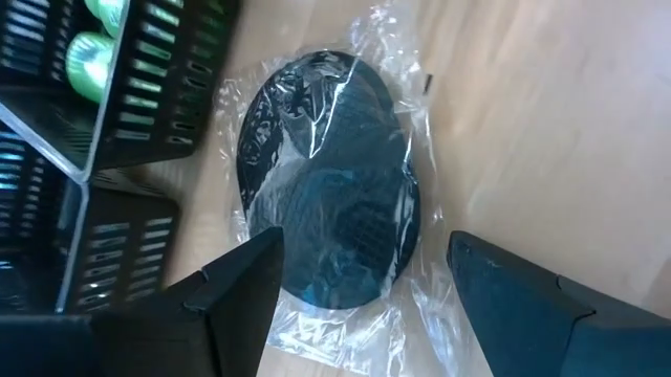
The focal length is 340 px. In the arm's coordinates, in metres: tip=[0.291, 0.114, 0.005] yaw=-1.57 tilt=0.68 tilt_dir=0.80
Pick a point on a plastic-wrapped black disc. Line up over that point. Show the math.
Plastic-wrapped black disc: at (326, 199)
Where the gripper would land: (369, 250)
Error right in the image ≈ -0.012 m
Error up in the image ≈ 0.016 m
Image right, in the arm's axes = (cos(yaw), sin(yaw)) = (cos(-1.57), sin(-1.57)) = (0.001, -1.000)
Image up, in the arm's axes = (-sin(yaw), cos(yaw)) = (1.000, 0.001)
Move = error right * image right + error up * image up = -0.012 * (0.001, -1.000) + 0.016 * (1.000, 0.001) = (0.016, 0.012) m
Goal = tip + move = (0.291, 0.114) + (0.016, 0.012) = (0.307, 0.126) m
Distance to move = sqrt(0.016^2 + 0.012^2) = 0.02000 m
Lined up already (within 0.02 m)? 0.02000 >= 0.02, so no
